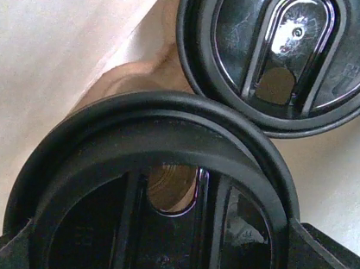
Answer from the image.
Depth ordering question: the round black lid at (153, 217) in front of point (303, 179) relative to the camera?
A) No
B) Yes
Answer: B)
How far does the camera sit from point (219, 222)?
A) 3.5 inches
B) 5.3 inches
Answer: A)
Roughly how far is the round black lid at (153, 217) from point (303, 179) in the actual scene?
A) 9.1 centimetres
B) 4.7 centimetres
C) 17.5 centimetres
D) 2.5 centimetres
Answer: C)
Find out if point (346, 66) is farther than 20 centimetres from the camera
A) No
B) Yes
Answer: A)
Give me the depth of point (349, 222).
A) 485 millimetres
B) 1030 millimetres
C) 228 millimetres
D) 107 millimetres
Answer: C)
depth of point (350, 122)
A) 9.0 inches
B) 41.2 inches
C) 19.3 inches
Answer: A)
